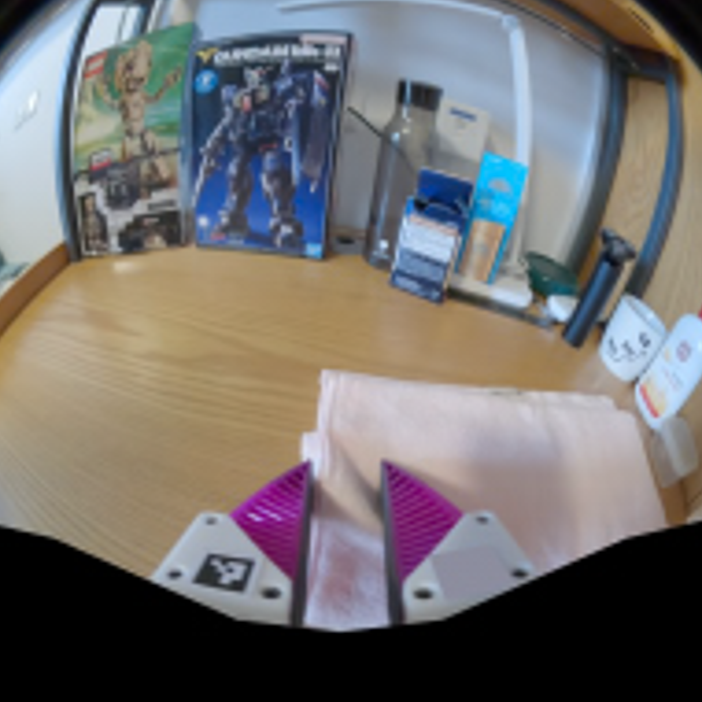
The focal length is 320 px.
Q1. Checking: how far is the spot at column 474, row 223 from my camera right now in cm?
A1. 35.1 cm

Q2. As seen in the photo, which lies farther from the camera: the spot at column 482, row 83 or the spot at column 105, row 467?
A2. the spot at column 482, row 83

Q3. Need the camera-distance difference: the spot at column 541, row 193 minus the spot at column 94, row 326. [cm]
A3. 19.4 cm

